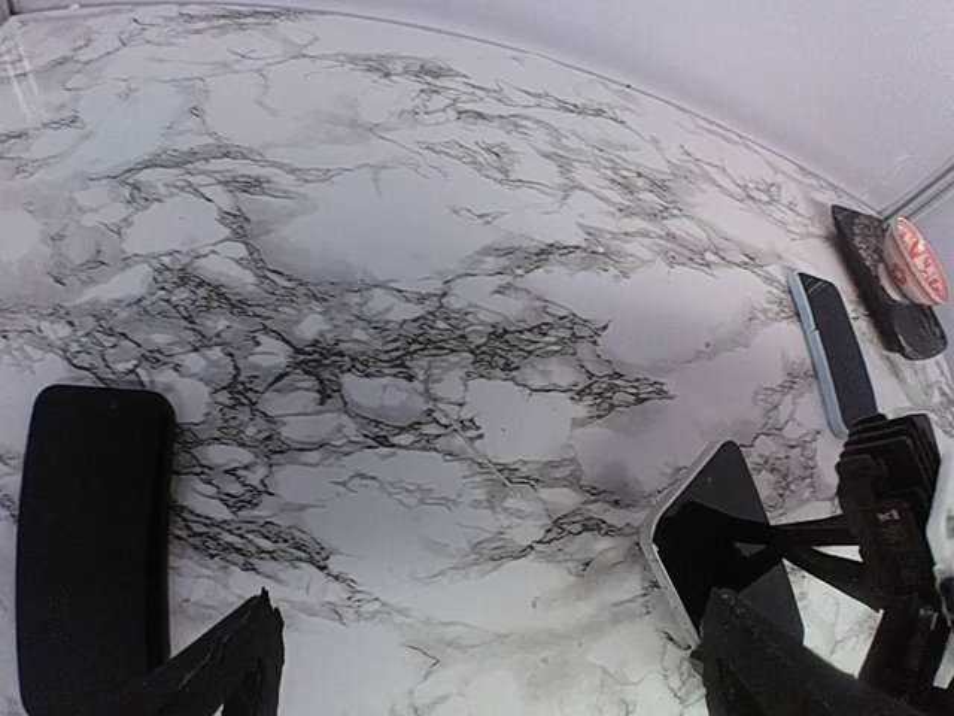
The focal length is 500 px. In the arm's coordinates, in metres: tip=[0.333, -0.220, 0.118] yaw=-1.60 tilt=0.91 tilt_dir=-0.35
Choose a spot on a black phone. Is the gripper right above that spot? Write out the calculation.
Black phone: pixel (850, 402)
Going straight down, the gripper lands at: (391, 605)
Error right in the picture ≈ 0.347 m
Error up in the picture ≈ 0.117 m
Picture right, in the arm's axes = (cos(yaw), sin(yaw)) = (cos(-1.60), sin(-1.60)) = (-0.029, -1.000)
Picture up, in the arm's axes = (-sin(yaw), cos(yaw)) = (1.000, -0.029)
Move = error right × picture right + error up × picture up = 0.347 × (-0.029, -1.000) + 0.117 × (1.000, -0.029) = (0.107, -0.350) m
Goal = tip + move = (0.333, -0.220) + (0.107, -0.350) = (0.440, -0.570) m
Length of the move = √(0.107² + (-0.350)²) = 0.366 m
Lined up (within 0.02 m)? 0.366 ≥ 0.02, so no
